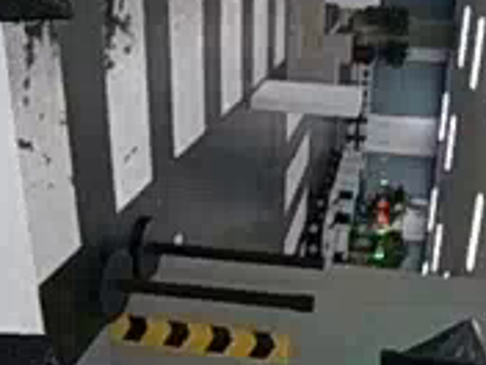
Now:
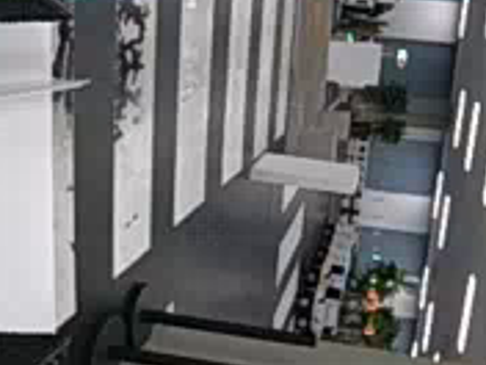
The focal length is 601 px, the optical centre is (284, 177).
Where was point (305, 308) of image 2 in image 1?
[314, 234]
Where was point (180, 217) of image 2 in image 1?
[181, 148]
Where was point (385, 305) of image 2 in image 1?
[394, 228]
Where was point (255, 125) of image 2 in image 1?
[253, 52]
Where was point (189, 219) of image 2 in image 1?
[190, 150]
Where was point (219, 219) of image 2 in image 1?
[222, 150]
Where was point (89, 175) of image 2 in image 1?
[82, 108]
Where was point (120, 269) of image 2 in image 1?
[123, 202]
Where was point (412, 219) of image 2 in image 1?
[419, 143]
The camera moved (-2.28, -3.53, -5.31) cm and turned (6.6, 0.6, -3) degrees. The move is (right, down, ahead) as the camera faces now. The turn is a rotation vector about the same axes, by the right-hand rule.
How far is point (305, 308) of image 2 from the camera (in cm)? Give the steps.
In image 1: (314, 234)
Lens distortion: small
With the camera's turn undone = (314, 234) rotated by (-6.6, -0.6, 3) degrees = (303, 306)
Disparity in x = 303 − 305 = -2 px, too small to triangulate
Estimated depth ≈ 940.8 cm
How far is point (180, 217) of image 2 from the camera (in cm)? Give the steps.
In image 1: (181, 148)
Lens distortion: small
With the camera's turn undone = (181, 148) rotated by (-6.6, -0.6, 3) degrees = (174, 212)
Disparity in x = 174 − 180 = -6 px, too small to triangulate
Estimated depth ≈ 342.6 cm
